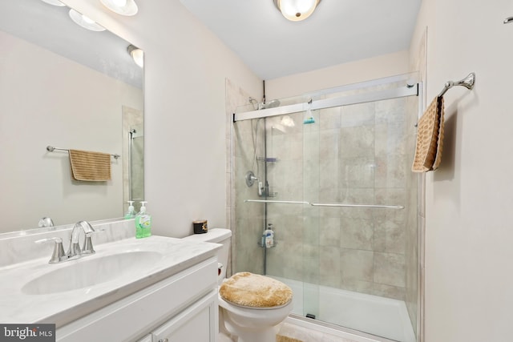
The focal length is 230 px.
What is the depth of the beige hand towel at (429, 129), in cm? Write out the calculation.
Edges: (435, 96), (426, 172)
Physical span ≈ 32.8 cm
Apparent span = √((435 - 426)² + (172 - 96)²) = 77 px
Depth = focal length × physical span / apparent span = 230 × 32.8 / 77 = 98.0 cm
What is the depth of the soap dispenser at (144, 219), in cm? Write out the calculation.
Edges: (143, 201), (143, 238)
Physical span ≈ 20.9 cm
Apparent span = 238 - 201 = 37 px
Depth = focal length × physical span / apparent span = 230 × 20.9 / 37 = 129.9 cm
